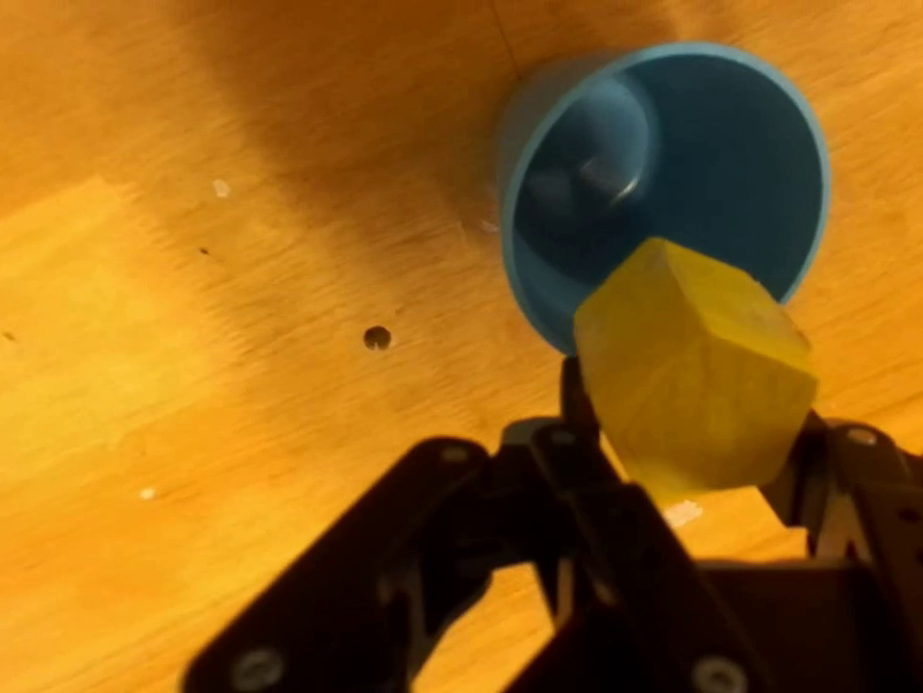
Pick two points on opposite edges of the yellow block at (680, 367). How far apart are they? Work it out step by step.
Real span ≈ 5.0 cm
Endpoints: (600, 286), (781, 468)
Apparent span = sqrt((781 - 600)^2 + (468 - 286)^2) = 257 px
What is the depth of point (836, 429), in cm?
12.9
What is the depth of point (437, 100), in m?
0.218
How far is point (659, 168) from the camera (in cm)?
22.8
